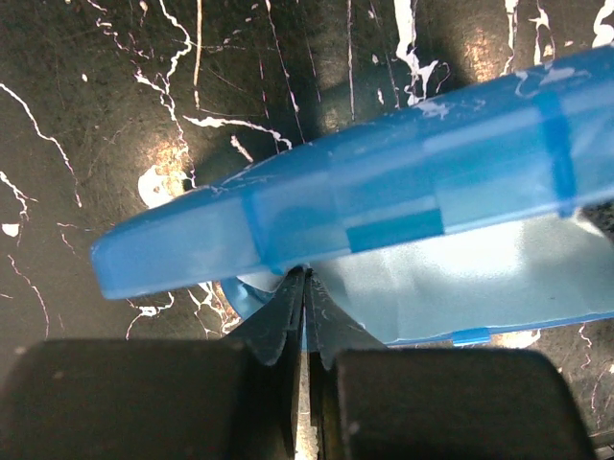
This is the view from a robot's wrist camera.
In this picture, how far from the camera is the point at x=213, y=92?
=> Roughly 4.9 in from the viewpoint.
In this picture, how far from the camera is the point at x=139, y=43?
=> Roughly 4.7 in from the viewpoint.
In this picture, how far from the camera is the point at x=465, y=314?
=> Roughly 5.9 in from the viewpoint.
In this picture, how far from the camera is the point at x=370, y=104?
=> Roughly 5.1 in from the viewpoint.
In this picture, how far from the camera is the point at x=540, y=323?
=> Roughly 6.1 in from the viewpoint.
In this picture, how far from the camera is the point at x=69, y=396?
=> Roughly 1.2 in from the viewpoint.
